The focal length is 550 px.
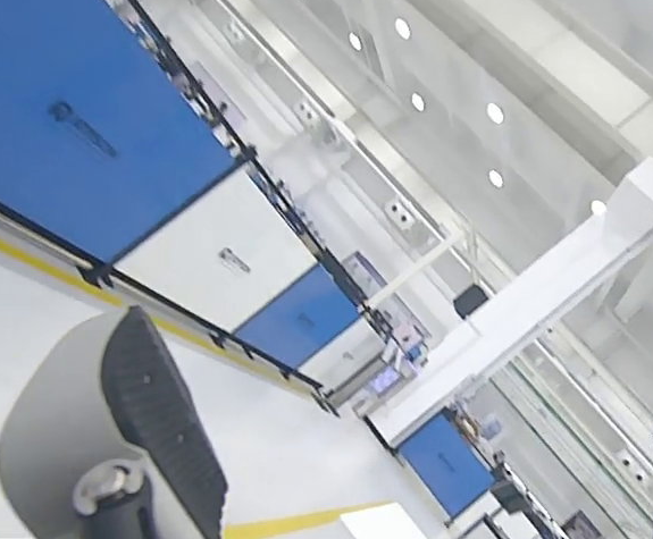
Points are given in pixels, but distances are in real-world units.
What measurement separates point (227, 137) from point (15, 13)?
113.3 cm

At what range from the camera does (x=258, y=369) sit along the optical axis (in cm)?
504.5

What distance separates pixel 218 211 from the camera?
3.444 m

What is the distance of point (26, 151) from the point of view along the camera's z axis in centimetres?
256.2

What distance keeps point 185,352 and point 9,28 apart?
82.98 inches

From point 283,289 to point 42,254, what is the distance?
1.882 m

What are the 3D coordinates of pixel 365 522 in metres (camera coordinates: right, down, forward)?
(0.123, 0.855, 1.766)

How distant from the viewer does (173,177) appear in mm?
3097

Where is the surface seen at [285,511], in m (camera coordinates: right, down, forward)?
(-0.257, 1.474, 3.266)

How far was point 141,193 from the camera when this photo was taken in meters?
3.065

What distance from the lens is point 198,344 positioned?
13.495ft

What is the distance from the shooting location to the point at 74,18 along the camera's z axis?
2.278m

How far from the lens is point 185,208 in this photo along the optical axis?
3305 millimetres

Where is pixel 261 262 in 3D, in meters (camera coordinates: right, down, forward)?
(-0.454, -0.046, 4.074)

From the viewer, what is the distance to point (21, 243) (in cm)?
285.4
